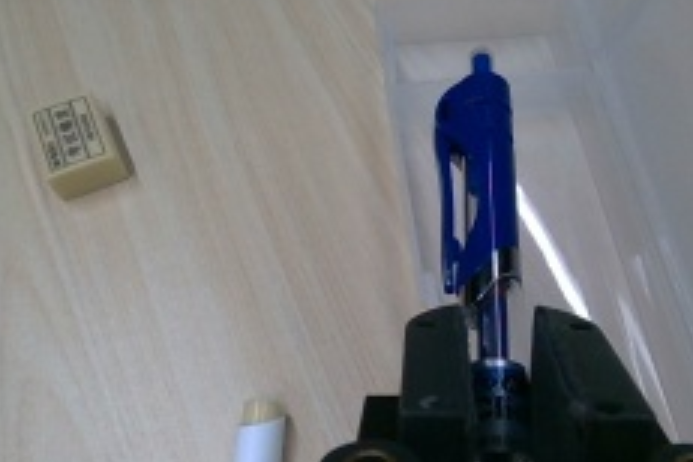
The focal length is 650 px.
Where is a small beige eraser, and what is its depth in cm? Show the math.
Pixel: (76, 142)
Opposite edges: (64, 100), (95, 191)
Apparent size = sqrt((95 - 64)**2 + (191 - 100)**2) = 96 px
Physical size ~ 3.3 cm
Distance = focal length * physical size / apparent size = 650 * 3.3 / 96 = 22.3 cm
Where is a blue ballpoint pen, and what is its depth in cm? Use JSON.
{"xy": [472, 109], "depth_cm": 11.9}
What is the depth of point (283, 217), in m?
0.217
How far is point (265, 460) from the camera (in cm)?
17.0
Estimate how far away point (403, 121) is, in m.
0.237
